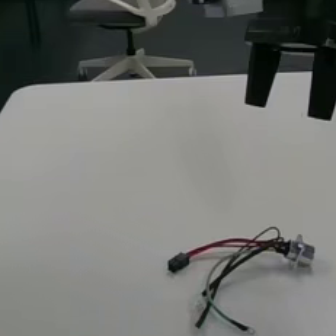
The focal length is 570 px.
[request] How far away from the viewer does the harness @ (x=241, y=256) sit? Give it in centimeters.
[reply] 68.1 centimetres
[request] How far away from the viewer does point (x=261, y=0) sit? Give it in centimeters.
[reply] 46.0 centimetres
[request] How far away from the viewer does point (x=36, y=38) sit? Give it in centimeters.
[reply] 381.2 centimetres
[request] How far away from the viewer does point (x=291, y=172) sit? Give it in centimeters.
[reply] 84.9 centimetres
